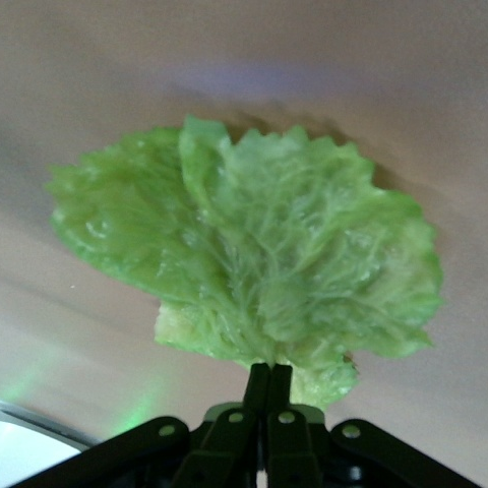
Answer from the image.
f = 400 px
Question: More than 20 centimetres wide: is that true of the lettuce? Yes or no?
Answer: no

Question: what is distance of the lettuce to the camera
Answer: 11.1 centimetres

